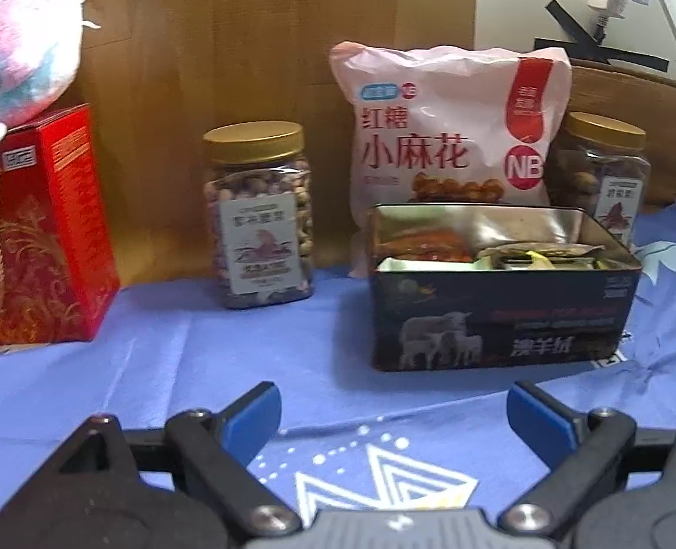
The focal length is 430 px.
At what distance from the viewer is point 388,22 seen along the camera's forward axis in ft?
1.242

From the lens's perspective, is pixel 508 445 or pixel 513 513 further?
pixel 508 445

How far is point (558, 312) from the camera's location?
0.913ft

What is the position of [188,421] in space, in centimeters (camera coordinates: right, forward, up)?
(-3.6, 9.4, -3.4)

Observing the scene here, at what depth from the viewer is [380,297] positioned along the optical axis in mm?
284

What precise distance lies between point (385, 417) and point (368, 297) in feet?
0.535

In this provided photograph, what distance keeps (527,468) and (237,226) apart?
0.942ft

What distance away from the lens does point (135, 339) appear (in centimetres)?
34.9

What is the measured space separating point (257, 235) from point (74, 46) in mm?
253

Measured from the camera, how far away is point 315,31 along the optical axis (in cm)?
37.6

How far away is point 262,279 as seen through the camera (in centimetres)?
38.9

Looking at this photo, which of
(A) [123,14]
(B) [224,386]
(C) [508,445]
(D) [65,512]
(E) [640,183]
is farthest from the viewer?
(E) [640,183]

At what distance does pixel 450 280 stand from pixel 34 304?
362 millimetres

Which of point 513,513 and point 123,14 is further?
point 123,14

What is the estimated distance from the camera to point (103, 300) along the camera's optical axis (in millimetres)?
392

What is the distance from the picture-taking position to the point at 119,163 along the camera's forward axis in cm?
40.9

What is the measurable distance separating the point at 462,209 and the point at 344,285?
0.136m

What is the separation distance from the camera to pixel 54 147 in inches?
11.26

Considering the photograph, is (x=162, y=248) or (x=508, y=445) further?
(x=162, y=248)

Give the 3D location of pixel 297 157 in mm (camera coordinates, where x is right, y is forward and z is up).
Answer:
(-37, 369, 102)

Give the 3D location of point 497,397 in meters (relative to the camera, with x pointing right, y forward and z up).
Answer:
(0.104, 0.264, -0.082)

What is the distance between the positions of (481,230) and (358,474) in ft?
0.822

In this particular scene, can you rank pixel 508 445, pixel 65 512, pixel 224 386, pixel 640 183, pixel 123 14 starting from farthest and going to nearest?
1. pixel 640 183
2. pixel 123 14
3. pixel 224 386
4. pixel 508 445
5. pixel 65 512
